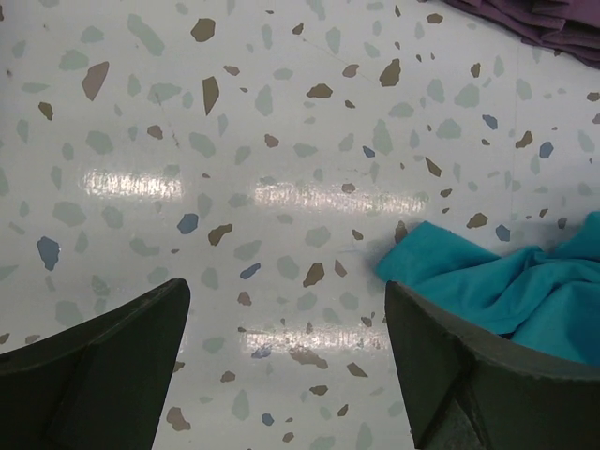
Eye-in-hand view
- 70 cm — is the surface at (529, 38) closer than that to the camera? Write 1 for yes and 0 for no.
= 1
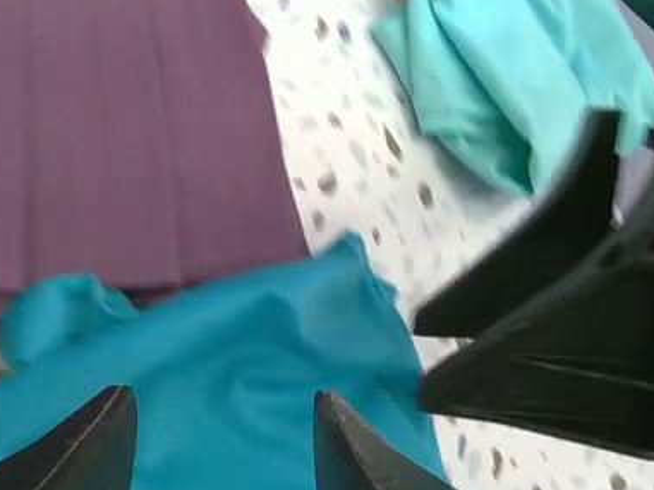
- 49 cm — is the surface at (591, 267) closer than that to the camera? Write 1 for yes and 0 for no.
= 1
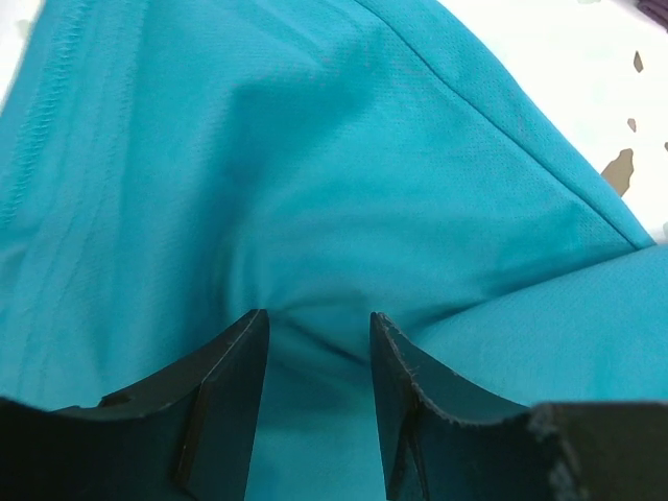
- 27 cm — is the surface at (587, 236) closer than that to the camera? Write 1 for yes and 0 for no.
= 1
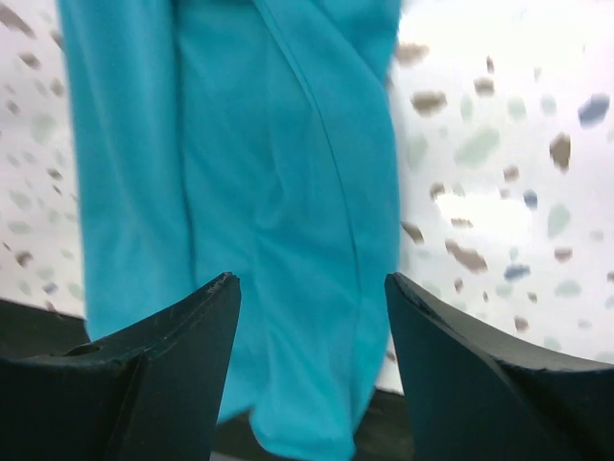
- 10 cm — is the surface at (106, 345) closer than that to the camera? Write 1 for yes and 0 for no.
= 1
